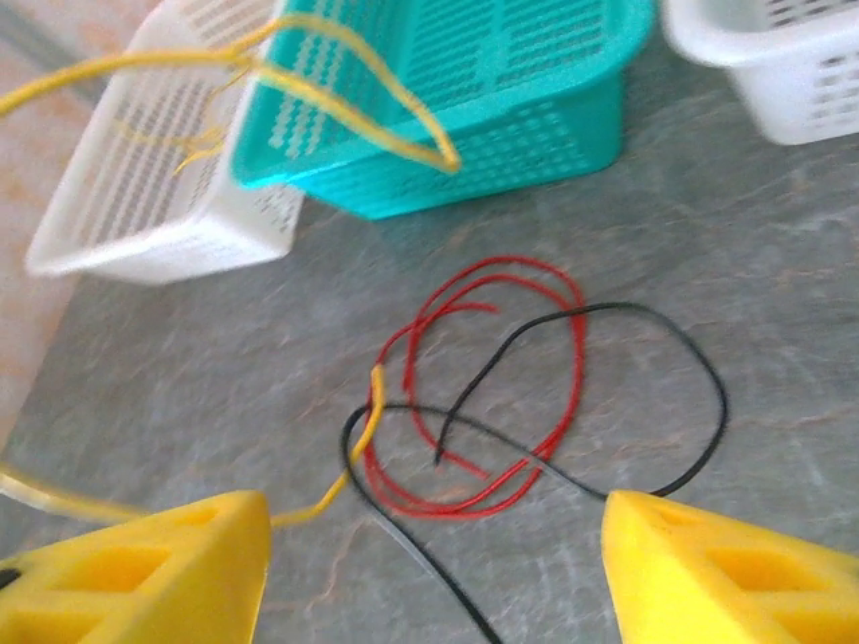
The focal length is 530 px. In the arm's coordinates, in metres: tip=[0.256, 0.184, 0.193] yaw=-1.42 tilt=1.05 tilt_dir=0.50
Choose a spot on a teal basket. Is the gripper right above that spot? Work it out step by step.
Teal basket: pixel (537, 81)
Going straight down, the gripper lands at: (647, 564)
Gap right in the image ≈ 0.011 m, after correcting for the viewing angle (in raw pixels, the point is left of the landing spot)
Gap up in the image ≈ 0.191 m
Image right, in the arm's axes = (cos(yaw), sin(yaw)) = (cos(-1.42), sin(-1.42)) = (0.150, -0.989)
Image up, in the arm's axes = (-sin(yaw), cos(yaw)) = (0.989, 0.150)
Move = gap right × image right + gap up × image up = 0.011 × (0.150, -0.989) + 0.191 × (0.989, 0.150) = (0.191, 0.018) m
Target = tip + move = (0.256, 0.184) + (0.191, 0.018) = (0.447, 0.202) m
Distance to move = √(0.191² + 0.018²) = 0.192 m
Lined up (within 0.02 m)? 0.192 ≥ 0.02, so no
